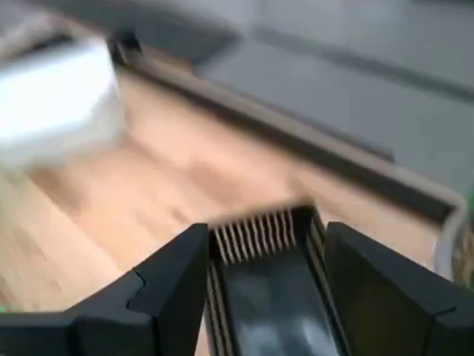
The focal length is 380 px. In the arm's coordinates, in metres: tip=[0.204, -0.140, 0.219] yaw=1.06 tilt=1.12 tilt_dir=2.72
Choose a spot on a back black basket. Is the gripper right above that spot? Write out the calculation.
Back black basket: pixel (263, 270)
Spot straight below the gripper: below the image
Error right in the image ~ -0.018 m
Error up in the image ~ 0.114 m
Image right, in the arm's axes = (cos(yaw), sin(yaw)) = (cos(1.06), sin(1.06)) = (0.489, 0.872)
Image up, in the arm's axes = (-sin(yaw), cos(yaw)) = (-0.872, 0.489)
Move = error right * image right + error up * image up = -0.018 * (0.489, 0.872) + 0.114 * (-0.872, 0.489) = (-0.108, 0.040) m
New position = tip + move = (0.204, -0.140) + (-0.108, 0.040) = (0.096, -0.100) m
Length of the move = sqrt((-0.108)**2 + 0.040**2) = 0.115 m
Lined up (within 0.02 m)? 0.115 >= 0.02, so no
